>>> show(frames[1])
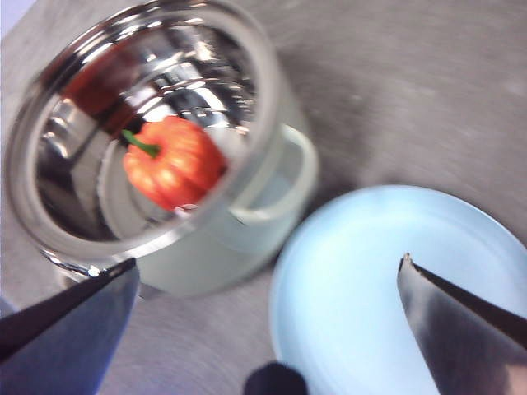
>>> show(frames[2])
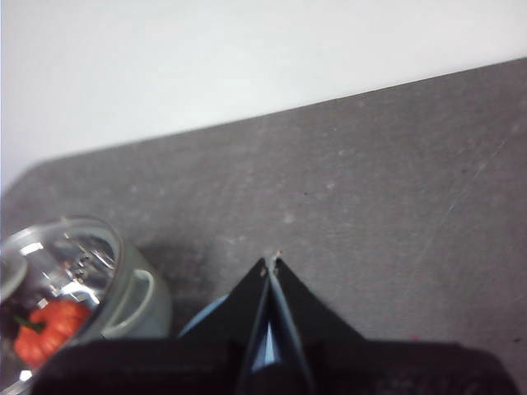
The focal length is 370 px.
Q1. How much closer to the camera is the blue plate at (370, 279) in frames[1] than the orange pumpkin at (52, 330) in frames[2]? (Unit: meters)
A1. 0.07 meters.

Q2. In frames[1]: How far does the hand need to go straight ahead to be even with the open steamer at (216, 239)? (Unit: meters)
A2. ~0.11 meters.

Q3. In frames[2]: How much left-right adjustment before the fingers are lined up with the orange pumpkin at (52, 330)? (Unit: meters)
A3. 0.22 meters left.

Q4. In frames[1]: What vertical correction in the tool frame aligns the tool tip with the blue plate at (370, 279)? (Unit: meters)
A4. 0.11 meters down.

